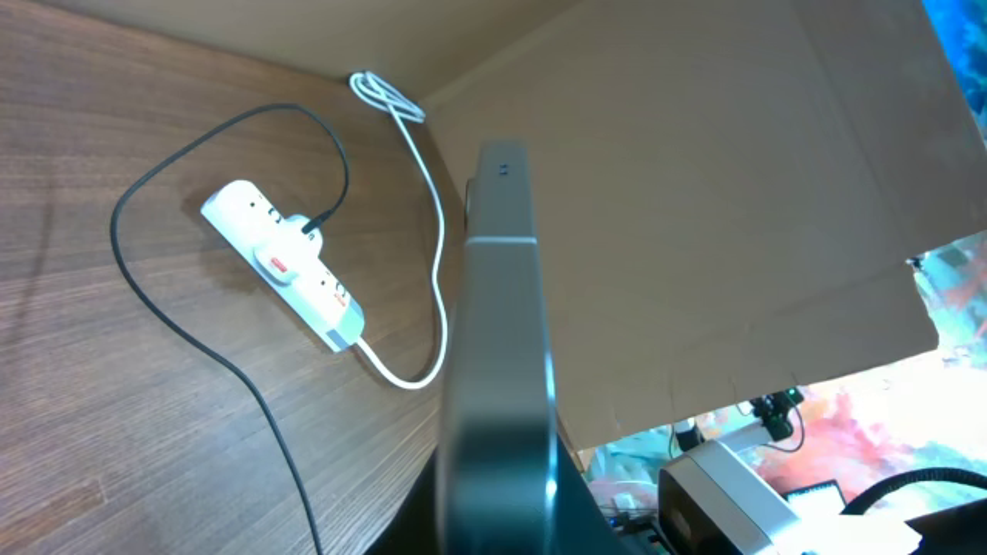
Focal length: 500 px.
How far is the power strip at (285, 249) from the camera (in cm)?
51.5
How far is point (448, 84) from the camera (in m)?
0.950
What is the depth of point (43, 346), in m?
0.329
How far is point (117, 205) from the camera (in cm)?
40.5
